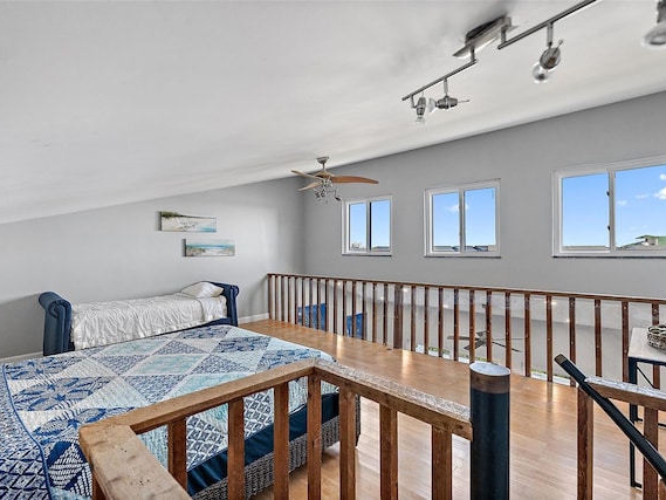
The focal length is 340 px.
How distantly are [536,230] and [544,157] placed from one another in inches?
34.9

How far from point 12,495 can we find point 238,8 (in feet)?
5.75

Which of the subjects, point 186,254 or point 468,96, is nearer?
point 468,96

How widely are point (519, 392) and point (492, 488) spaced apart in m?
2.57

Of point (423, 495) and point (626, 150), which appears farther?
point (626, 150)

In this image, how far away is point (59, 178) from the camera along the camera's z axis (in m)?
2.44

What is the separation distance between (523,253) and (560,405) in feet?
6.88

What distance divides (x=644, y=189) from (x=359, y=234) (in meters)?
4.01

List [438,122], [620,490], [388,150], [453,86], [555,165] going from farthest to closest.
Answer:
[388,150]
[555,165]
[438,122]
[453,86]
[620,490]

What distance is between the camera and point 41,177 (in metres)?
2.30

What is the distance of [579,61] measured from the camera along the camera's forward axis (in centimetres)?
209

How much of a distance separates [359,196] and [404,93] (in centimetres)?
390

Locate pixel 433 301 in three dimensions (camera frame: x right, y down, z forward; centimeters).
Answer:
(149, 76, 495)

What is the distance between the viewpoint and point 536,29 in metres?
1.49

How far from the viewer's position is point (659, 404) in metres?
1.02

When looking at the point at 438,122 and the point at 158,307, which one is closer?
the point at 438,122

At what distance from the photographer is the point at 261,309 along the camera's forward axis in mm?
6346

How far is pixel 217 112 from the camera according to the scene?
1838 mm

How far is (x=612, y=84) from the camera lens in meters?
2.75

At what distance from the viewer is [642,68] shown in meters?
2.41

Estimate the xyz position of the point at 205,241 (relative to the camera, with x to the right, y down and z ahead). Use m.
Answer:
(-2.11, -0.14, 5.68)

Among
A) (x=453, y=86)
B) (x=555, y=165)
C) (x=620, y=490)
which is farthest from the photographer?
(x=555, y=165)

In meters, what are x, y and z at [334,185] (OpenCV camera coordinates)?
(0.03, -1.27, 6.66)
